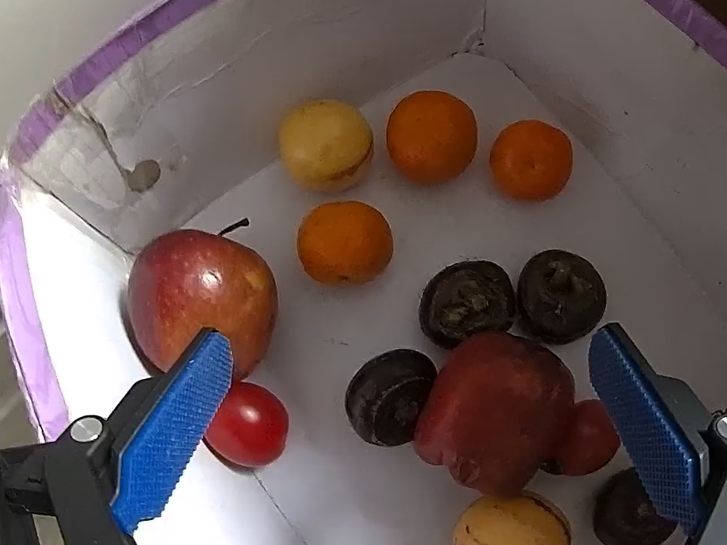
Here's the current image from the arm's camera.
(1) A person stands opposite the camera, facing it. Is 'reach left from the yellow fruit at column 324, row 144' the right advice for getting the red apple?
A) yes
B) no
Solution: B)
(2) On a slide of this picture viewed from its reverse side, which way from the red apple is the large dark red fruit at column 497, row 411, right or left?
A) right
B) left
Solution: B)
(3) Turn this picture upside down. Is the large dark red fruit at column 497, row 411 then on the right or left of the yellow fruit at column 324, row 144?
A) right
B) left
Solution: B)
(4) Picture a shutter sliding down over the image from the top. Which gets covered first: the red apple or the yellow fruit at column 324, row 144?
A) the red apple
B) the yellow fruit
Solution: B)
